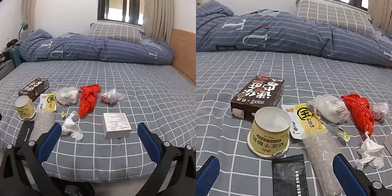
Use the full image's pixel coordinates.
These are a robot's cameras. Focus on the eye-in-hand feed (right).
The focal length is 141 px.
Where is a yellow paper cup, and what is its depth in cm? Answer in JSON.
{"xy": [270, 133], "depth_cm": 22.6}
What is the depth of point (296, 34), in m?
0.689
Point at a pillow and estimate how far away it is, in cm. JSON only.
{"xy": [333, 15], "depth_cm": 76.8}
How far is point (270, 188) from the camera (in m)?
0.214
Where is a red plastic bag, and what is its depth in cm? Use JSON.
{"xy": [361, 112], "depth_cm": 31.5}
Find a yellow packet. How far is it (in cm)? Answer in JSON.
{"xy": [306, 120], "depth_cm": 34.0}
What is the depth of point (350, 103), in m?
0.362
